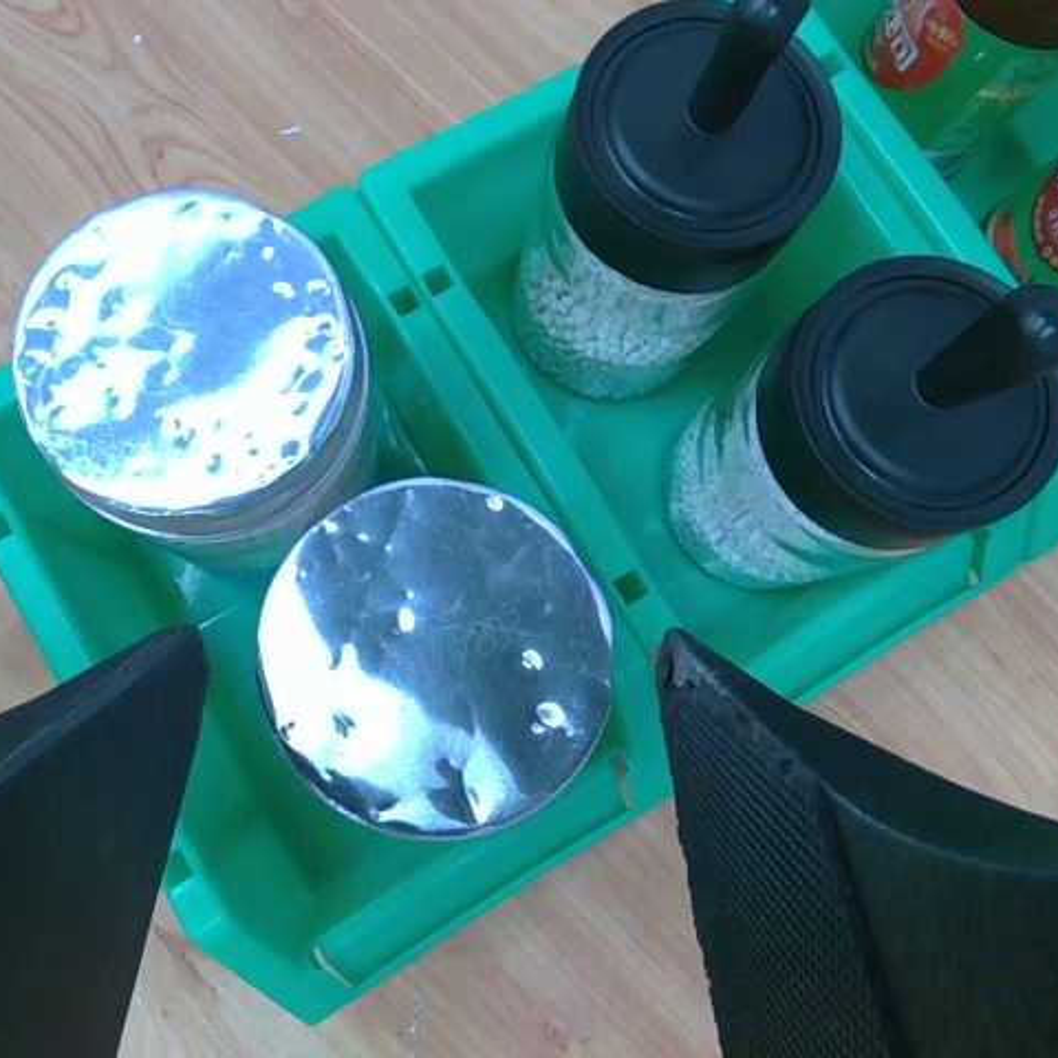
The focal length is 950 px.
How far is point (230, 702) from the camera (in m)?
0.290
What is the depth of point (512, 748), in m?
0.144
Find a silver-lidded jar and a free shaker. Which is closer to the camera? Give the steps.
Silver-lidded jar: at (190, 353), depth ≈ 15.3 cm
Free shaker: at (697, 148), depth ≈ 20.7 cm
Compare the depths: 15.3 < 20.7
Closer: silver-lidded jar
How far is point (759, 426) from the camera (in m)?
0.222
